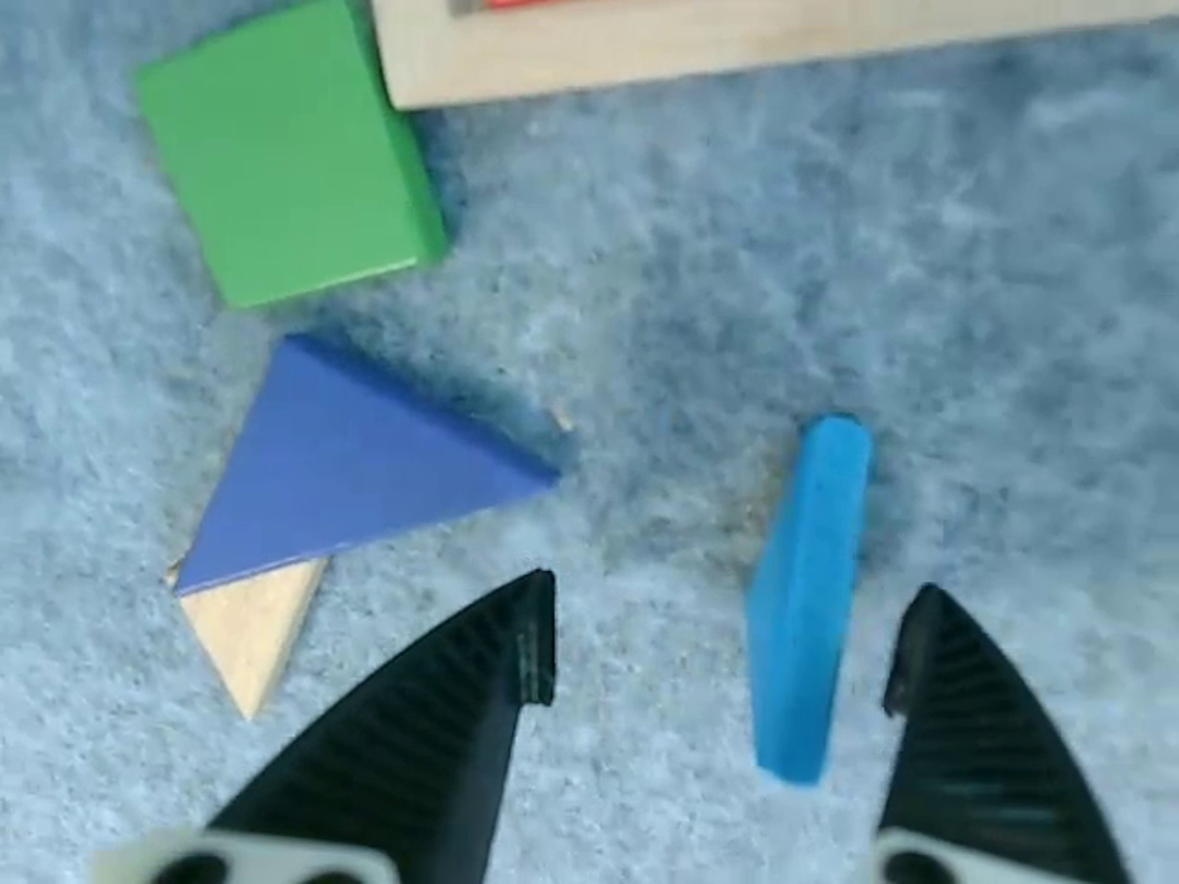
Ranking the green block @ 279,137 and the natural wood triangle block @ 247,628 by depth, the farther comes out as the natural wood triangle block.
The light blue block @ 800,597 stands 33 millimetres high.
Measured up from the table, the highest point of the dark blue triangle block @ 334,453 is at 16 millimetres.
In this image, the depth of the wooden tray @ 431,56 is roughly 104 millimetres.
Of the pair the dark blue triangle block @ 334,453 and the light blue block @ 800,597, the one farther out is the dark blue triangle block.
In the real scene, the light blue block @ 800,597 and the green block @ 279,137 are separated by 92 millimetres, point to point.
